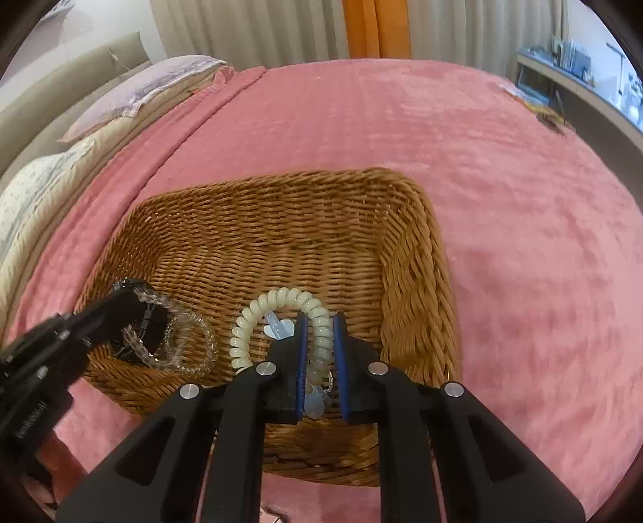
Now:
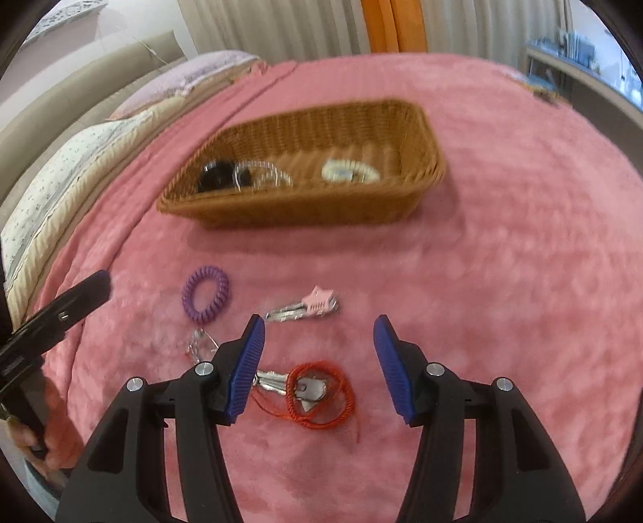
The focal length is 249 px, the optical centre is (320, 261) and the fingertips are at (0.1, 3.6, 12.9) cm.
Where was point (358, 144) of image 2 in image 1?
[319, 249]
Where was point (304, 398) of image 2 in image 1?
out of view
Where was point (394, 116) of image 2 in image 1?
[379, 205]
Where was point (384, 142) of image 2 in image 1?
[360, 248]
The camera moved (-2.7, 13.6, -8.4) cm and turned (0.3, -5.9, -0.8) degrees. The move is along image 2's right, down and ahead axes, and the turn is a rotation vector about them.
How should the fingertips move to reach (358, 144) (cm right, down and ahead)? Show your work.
In image 1: (319, 249)
Lens distortion: too large to triangulate
Depth ≈ 29.0 cm
Right of the camera ≈ 4.8 cm
Down from the camera ≈ -15.0 cm
From the fingertips = (right, down, depth) - fingertips = (4.8, -15.0, 29.0) - (0.1, 3.6, 12.9) = (4.7, -18.6, 16.1) cm
Between the fingers? no
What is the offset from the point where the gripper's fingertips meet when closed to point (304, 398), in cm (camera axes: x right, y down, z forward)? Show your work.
In image 1: out of view, so can't triangulate
Depth ≈ 13.4 cm
Right of the camera ≈ -1.0 cm
Down from the camera ≈ 8.3 cm
From the fingertips = (right, down, depth) - fingertips = (-1.0, 8.3, 13.4) - (0.1, 3.6, 12.9) = (-1.1, 4.7, 0.5) cm
Between the fingers? no
